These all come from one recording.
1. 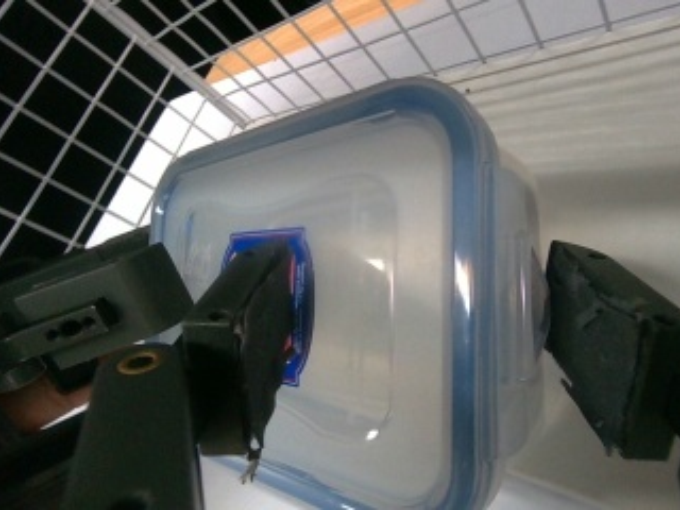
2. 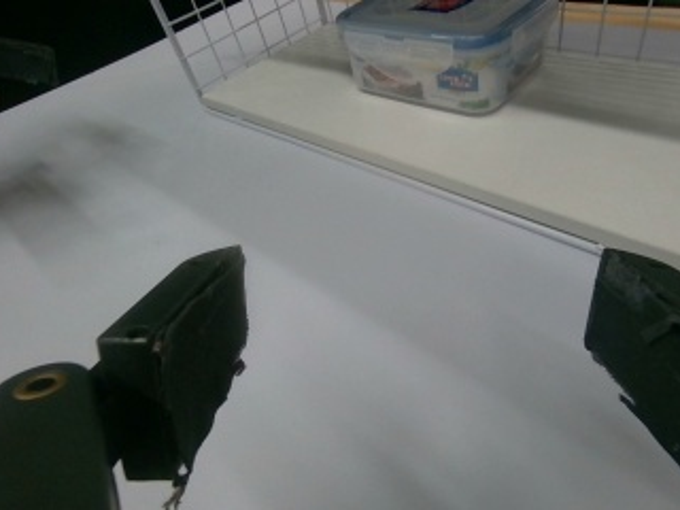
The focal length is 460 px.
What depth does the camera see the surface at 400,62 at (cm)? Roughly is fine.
About 28cm.
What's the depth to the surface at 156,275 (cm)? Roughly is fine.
About 26cm.
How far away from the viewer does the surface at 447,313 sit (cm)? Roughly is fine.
About 20cm.
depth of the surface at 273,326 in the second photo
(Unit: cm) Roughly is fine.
About 22cm.
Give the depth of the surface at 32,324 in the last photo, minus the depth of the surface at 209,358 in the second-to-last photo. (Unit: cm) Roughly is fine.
19cm.
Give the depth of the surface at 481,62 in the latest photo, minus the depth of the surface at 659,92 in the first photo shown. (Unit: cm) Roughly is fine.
11cm.
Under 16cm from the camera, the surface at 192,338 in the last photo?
Yep.
